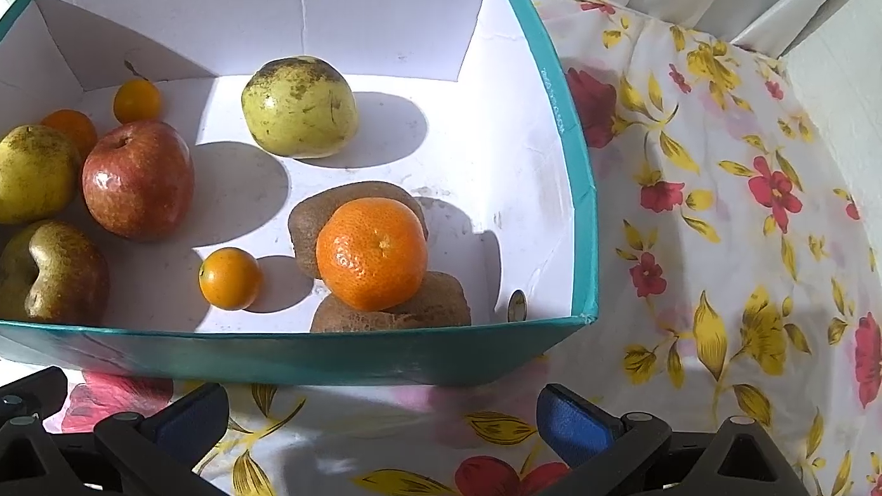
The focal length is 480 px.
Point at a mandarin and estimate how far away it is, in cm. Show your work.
Location: (372, 245)
Endpoints: (361, 199), (383, 309)
Span in the image = sqrt((383 - 361)^2 + (309 - 199)^2) = 112 px
Physical span: about 4.4 cm
Depth = focal length * physical span / span in the image = 480 * 4.4 / 112 = 18.9 cm
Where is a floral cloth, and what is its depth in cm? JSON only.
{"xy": [742, 294], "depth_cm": 25.9}
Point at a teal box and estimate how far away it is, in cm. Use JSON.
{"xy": [439, 42], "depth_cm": 26.7}
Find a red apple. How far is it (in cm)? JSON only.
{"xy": [139, 171], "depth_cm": 19.8}
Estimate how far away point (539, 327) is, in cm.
13.2
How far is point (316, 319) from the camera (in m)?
0.215
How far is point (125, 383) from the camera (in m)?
0.215
